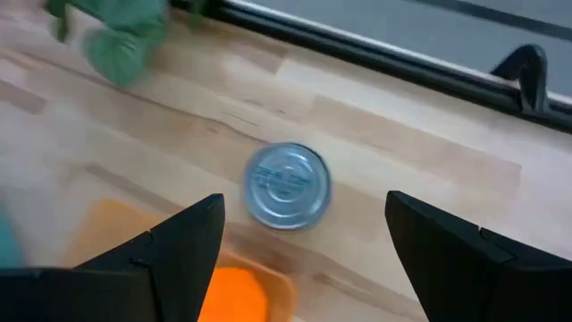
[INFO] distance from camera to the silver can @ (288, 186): 26.7 centimeters
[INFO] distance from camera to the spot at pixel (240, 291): 22.2 centimeters
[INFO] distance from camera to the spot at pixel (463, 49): 130.2 centimeters
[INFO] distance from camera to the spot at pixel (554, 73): 123.0 centimeters
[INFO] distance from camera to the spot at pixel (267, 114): 32.8 centimeters
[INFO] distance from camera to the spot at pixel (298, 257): 27.7 centimeters
